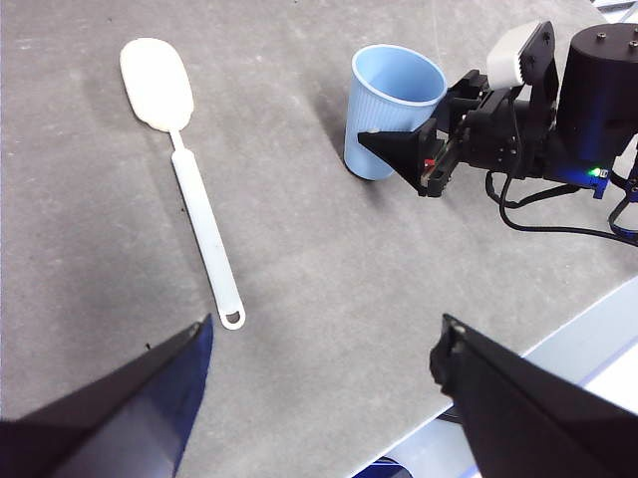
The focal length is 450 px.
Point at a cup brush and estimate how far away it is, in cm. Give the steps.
Location: (203, 239)
Edge pixels: (144, 38), (220, 322)
Size in the image = √((220 - 144)² + (322 - 38)²) = 294 px
True size ≈ 26.5 cm
Distance from the camera = focal length × true size / size in the image = 450 × 26.5 / 294 = 40.6 cm
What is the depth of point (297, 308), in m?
0.386
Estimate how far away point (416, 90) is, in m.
0.426
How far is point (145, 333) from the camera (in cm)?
34.2
